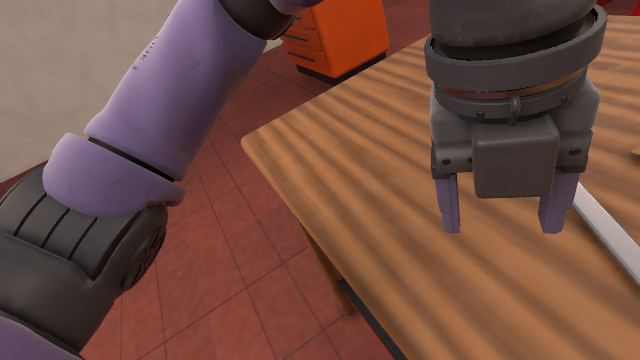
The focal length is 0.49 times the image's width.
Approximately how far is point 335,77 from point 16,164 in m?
4.11

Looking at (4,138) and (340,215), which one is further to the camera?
(4,138)

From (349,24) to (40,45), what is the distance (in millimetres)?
3521

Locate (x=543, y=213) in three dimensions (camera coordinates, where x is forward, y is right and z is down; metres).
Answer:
(0.201, 0.140, 0.021)

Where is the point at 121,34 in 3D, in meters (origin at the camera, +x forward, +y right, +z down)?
(3.890, -2.398, -1.758)

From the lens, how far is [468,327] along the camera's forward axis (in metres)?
0.33

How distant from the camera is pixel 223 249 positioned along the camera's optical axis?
181.0cm

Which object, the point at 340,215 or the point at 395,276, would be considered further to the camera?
the point at 340,215

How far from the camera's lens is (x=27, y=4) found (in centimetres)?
341.0

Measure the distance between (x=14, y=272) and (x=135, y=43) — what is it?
15.419 ft

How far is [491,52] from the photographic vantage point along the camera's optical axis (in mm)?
128

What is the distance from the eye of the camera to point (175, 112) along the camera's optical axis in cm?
23.9

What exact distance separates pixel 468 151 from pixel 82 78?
4909mm

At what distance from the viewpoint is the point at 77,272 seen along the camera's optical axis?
19.9 cm

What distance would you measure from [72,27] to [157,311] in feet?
12.21

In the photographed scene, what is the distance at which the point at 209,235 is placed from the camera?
1942mm

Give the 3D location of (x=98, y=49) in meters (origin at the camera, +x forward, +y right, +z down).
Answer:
(3.850, -2.648, -1.560)

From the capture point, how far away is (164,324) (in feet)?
5.05

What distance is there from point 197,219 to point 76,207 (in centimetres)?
201.5

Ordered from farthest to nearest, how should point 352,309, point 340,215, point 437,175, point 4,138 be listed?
point 4,138
point 352,309
point 340,215
point 437,175

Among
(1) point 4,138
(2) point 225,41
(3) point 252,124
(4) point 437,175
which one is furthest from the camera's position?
(1) point 4,138

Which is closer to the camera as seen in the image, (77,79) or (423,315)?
(423,315)

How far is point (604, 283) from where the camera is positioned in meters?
0.32
